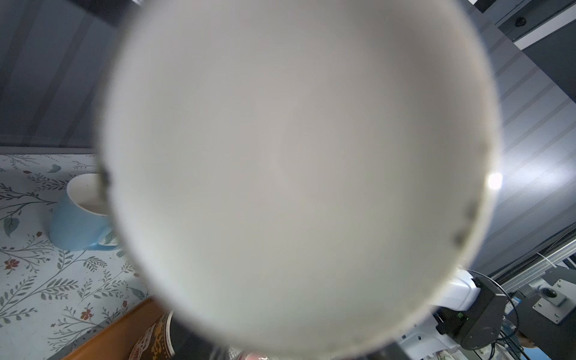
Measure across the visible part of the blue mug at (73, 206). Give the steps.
Actual size ≈ 11.3 cm
Edge pixels: (67, 183), (85, 250)
Size in the image = √((85 - 67)² + (250 - 183)²) = 69 px
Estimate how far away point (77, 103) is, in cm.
41.2
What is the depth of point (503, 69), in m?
0.555
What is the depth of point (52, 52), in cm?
33.2
